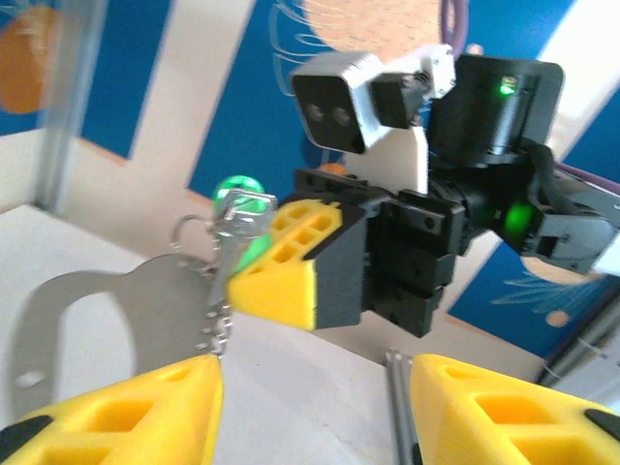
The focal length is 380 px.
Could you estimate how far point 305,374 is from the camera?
60.6 centimetres

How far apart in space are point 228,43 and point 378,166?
0.49 m

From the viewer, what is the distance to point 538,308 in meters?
0.71

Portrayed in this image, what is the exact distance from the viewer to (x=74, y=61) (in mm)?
598

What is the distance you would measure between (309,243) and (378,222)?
4.4 centimetres

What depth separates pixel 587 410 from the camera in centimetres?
6.4

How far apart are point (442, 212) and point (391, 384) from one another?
0.58 metres

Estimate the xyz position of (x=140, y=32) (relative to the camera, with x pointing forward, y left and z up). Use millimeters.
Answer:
(592, 266, 313)

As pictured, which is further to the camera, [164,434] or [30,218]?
[30,218]

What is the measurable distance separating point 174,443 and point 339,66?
152 millimetres

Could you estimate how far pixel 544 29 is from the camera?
541 millimetres

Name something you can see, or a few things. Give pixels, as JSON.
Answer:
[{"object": "keyring", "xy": [240, 223]}]

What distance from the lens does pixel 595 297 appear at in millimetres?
688

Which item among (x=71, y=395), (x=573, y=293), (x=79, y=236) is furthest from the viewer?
(x=573, y=293)

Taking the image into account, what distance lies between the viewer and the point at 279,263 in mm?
168

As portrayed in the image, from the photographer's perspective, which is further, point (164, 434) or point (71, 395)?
point (71, 395)

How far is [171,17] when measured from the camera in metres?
0.58

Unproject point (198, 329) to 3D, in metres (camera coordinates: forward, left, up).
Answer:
(0.172, 0.051, -0.044)
